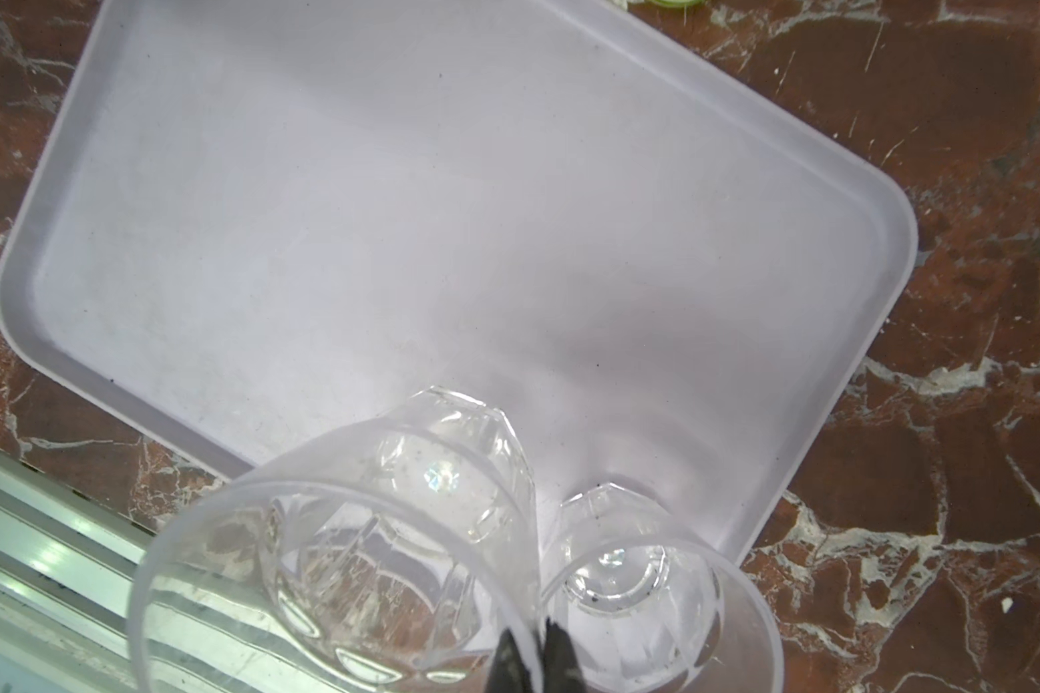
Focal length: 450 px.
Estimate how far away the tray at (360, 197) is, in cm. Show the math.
Actual size ≈ 41.0 cm
Edge pixels: (37, 171), (887, 311)
Apparent size = √((887 - 37)² + (311 - 171)²) = 861 px
Distance = focal length × actual size / apparent size = 450 × 41.0 / 861 = 21.4 cm
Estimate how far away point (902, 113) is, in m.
0.22
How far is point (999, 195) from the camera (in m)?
0.22
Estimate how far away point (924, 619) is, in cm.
23.7
